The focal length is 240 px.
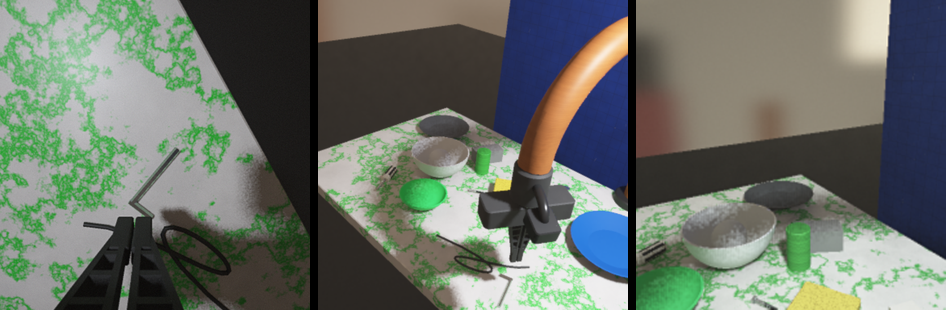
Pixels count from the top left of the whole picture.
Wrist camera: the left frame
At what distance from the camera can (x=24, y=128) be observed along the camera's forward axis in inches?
8.01

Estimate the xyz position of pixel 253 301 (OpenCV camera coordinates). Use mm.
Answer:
(98, 146, 234)

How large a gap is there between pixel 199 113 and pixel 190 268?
14.8cm

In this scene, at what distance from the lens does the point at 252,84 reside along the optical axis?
1.11 m

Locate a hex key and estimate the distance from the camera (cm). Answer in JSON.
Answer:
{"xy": [151, 182], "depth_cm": 20.6}

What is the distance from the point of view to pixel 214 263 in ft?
0.74

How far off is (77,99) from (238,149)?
145 millimetres

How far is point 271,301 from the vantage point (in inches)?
9.19

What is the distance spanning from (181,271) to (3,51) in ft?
0.82

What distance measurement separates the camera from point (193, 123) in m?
0.20

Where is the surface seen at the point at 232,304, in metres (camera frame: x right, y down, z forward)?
(0.077, 0.149, 0.234)

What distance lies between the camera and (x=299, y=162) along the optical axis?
3.845 ft

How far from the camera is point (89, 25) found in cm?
18.9

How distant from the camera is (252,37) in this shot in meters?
1.07
